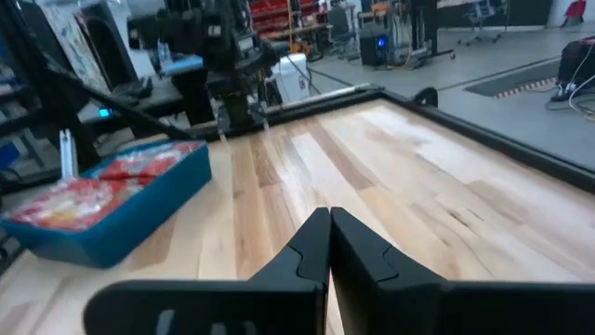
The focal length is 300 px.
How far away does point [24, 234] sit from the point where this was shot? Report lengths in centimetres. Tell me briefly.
About 41.3 centimetres.

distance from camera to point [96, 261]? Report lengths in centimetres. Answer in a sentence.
Point [96, 261] sits about 39.1 centimetres away.

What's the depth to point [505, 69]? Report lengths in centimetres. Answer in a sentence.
It's 418.0 centimetres away.

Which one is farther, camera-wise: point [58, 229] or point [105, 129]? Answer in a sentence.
Point [105, 129] is the farther one.

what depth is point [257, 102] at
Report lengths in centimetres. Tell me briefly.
Depth: 82.5 centimetres.

